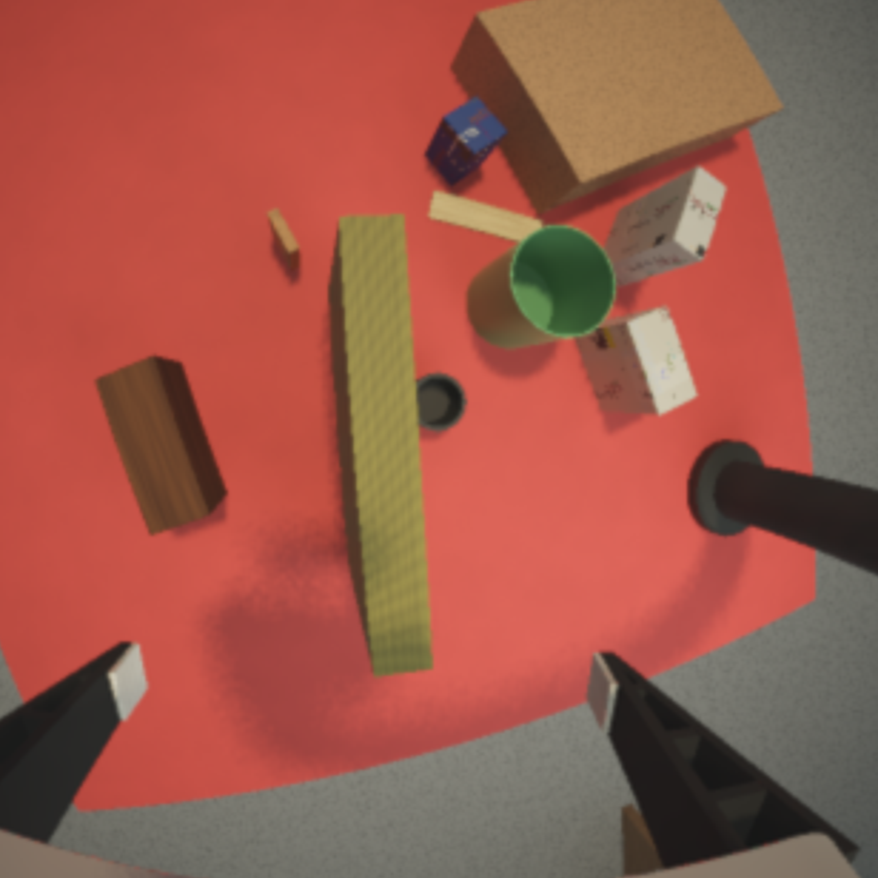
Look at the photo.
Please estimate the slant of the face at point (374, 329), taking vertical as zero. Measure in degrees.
90 degrees
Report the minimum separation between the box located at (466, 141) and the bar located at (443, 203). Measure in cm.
0.8 cm
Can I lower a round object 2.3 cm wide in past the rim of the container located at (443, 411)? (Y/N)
Y
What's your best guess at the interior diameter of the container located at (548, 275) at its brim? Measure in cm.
7.0 cm
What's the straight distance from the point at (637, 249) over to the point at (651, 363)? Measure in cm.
8.9 cm
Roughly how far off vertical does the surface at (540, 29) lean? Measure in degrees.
90 degrees
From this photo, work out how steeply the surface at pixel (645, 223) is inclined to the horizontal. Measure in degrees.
90 degrees
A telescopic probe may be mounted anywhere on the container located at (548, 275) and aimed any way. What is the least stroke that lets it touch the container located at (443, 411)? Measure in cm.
4.5 cm
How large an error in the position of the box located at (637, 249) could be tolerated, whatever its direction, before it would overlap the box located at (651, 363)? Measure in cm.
3.1 cm
